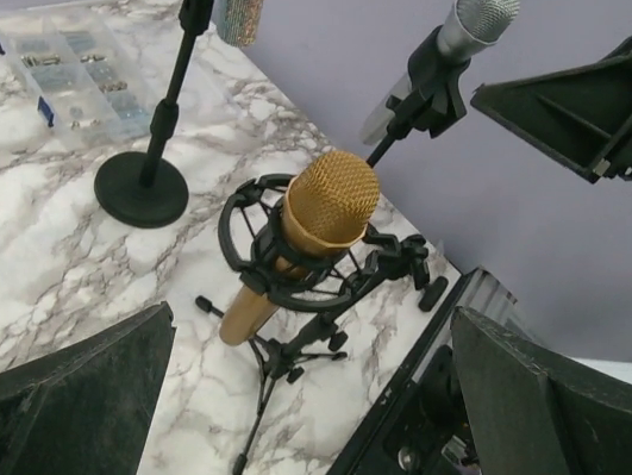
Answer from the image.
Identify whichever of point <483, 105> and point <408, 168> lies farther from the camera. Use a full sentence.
Between point <483, 105> and point <408, 168>, the object deeper in the scene is point <408, 168>.

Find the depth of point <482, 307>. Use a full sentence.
The estimated depth of point <482, 307> from the camera is 776 millimetres.

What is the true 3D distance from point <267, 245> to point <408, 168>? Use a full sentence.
The real-world distance between point <267, 245> and point <408, 168> is approximately 587 millimetres.

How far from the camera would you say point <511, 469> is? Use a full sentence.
Point <511, 469> has a depth from the camera of 98 millimetres.

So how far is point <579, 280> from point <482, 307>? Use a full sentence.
Between point <579, 280> and point <482, 307>, the distance is 157 millimetres.

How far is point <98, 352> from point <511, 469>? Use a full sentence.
The Euclidean distance from point <98, 352> to point <511, 469> measures 95 millimetres.

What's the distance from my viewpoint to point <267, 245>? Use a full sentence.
Point <267, 245> sits 268 millimetres from the camera.

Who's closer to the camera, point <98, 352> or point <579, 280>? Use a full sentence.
Between point <98, 352> and point <579, 280>, the lens is nearest to point <98, 352>.

